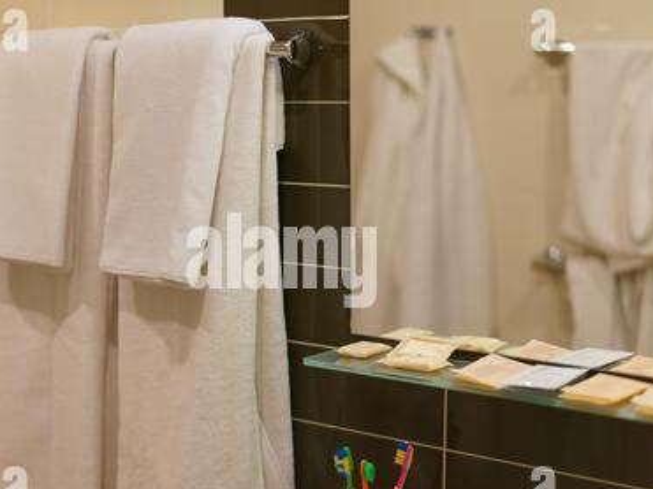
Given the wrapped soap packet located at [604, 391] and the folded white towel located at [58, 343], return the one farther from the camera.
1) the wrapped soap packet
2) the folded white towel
2
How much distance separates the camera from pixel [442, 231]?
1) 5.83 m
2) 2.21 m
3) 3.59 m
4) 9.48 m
2
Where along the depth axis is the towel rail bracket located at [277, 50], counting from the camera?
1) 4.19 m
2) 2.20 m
2
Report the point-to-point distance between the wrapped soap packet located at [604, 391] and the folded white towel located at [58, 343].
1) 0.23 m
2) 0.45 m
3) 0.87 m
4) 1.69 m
3
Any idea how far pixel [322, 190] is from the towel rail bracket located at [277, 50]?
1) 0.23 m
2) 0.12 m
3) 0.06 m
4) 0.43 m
1
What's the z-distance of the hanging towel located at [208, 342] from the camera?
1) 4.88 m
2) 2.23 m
2
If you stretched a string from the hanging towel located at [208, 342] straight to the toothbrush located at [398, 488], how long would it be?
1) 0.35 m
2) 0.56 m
1
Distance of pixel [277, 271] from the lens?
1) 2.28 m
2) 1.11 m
1
